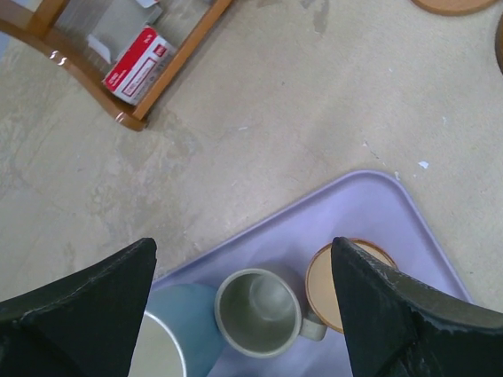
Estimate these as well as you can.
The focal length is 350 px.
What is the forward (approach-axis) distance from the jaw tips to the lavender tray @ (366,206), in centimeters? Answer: Approx. 9.6 centimeters
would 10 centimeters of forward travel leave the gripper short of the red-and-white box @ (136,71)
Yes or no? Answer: Yes
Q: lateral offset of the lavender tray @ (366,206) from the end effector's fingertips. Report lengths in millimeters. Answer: 94 millimeters right
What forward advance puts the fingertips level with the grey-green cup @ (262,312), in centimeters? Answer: Approx. 4.0 centimeters
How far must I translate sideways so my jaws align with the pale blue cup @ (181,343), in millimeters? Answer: 43 millimeters left
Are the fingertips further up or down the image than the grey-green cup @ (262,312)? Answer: Up
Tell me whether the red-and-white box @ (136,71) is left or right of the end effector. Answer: Left
